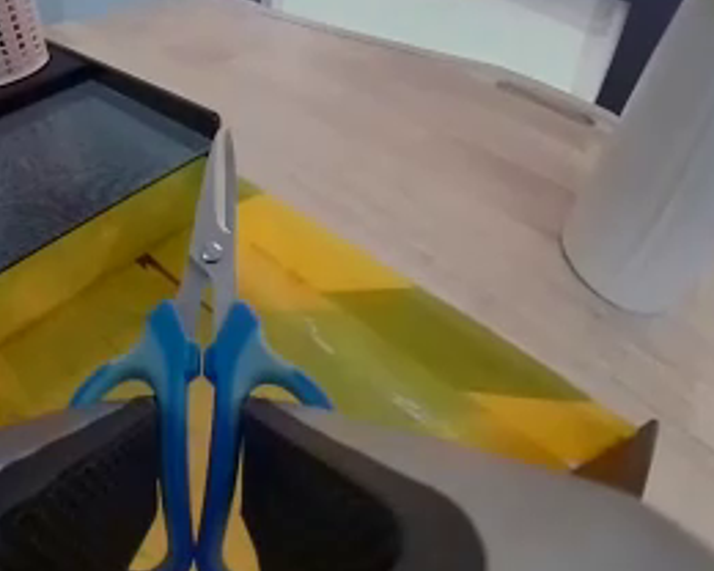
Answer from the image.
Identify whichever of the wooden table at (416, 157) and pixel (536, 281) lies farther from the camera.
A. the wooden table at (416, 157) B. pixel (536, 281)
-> A. the wooden table at (416, 157)
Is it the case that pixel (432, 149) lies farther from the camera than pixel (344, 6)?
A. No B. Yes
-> A. No
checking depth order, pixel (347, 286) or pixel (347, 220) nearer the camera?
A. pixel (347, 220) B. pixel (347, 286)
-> B. pixel (347, 286)
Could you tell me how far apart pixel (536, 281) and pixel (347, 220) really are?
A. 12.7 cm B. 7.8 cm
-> A. 12.7 cm
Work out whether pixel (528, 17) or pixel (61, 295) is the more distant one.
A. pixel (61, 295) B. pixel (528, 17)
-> B. pixel (528, 17)
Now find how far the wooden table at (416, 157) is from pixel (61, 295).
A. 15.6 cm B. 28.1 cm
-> B. 28.1 cm
